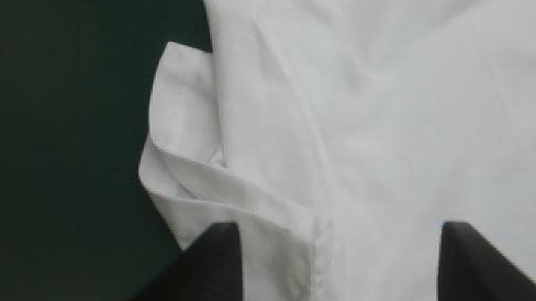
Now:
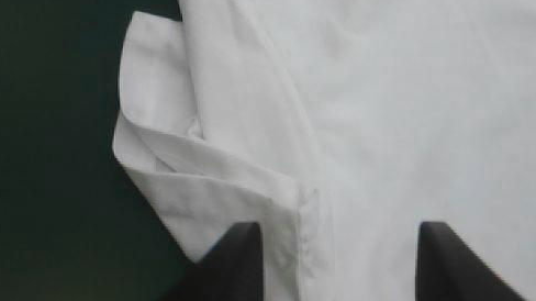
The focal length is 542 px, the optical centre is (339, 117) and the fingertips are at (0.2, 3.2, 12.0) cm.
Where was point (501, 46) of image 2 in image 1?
[514, 89]
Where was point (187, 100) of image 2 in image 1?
[212, 128]
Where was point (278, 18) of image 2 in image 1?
[303, 53]
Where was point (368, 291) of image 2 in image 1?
out of view
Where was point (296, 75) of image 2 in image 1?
[317, 109]
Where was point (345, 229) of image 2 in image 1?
[356, 263]
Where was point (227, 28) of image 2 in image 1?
[255, 61]
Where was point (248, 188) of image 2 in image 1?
[266, 217]
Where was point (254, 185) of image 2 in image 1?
[271, 214]
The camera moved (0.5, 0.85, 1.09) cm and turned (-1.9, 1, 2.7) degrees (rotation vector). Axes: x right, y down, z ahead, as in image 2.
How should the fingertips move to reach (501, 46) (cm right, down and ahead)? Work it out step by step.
In image 1: (514, 89)
Lens distortion: small
With the camera's turn undone = (514, 89) rotated by (1.9, -1, -2.7) degrees = (502, 63)
Parallax in y = 63 - 46 = 17 px
Pixels from centre = 63 - 117 = -54 px
Depth = (focal length * move down - pixels from centre * move ahead) / parallax = (542 * 0.85 - (-54) * 1.09) / 17 = (460.7 - (-58.86)) / 17 = 519.56 / 17 = 30.6 cm
Right of the camera = (x - centre x) * depth / focal length = (501 - 339) * 30.6 / 542 = 9.1 cm
Down from the camera = (y - centre y) * depth / focal length = (46 - 117) * 30.6 / 542 = -4.0 cm
From the fingertips = (right, down, depth) - fingertips = (9.1, -4.0, 30.6) - (0.2, 3.2, 12.0) = (8.9, -7.2, 18.6) cm
Would the fingertips close on that exact spot? no
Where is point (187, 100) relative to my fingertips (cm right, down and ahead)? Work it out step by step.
In image 1: (212, 128)
Lens distortion: small
With the camera's turn undone = (212, 128) rotated by (1.9, -1, -2.7) degrees = (202, 116)
Parallax in y = 116 - 100 = 16 px
Pixels from centre = 116 - 117 = -1 px
Depth = (focal length * move down - pixels from centre * move ahead) / parallax = (542 * 0.85 - (-1) * 1.09) / 16 = (460.7 - (-1.09)) / 16 = 461.79 / 16 = 28.9 cm
Right of the camera = (x - centre x) * depth / focal length = (187 - 339) * 28.9 / 542 = -8.1 cm
Down from the camera = (y - centre y) * depth / focal length = (100 - 117) * 28.9 / 542 = -0.9 cm
From the fingertips = (right, down, depth) - fingertips = (-8.1, -0.9, 28.9) - (0.2, 3.2, 12.0) = (-8.3, -4.1, 16.9) cm
Would the fingertips close on that exact spot? no
